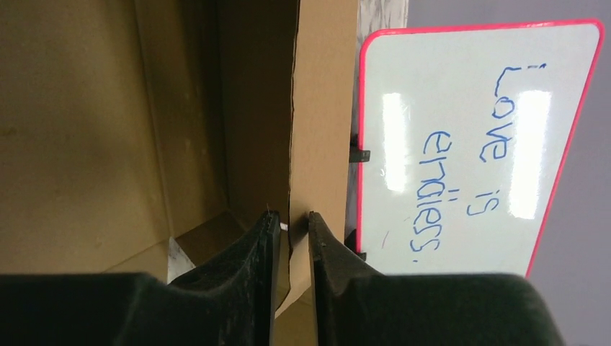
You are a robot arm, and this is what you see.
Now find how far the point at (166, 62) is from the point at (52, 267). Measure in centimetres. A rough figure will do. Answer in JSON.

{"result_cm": 11}

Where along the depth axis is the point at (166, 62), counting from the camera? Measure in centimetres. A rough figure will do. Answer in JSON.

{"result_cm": 16}

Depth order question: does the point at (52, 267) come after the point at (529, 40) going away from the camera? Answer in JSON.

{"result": false}

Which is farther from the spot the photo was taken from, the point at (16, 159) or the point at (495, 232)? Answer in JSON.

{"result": "point at (495, 232)"}

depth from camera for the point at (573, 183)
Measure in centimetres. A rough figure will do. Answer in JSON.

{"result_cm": 51}

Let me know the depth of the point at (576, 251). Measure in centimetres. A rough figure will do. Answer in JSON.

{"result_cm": 55}

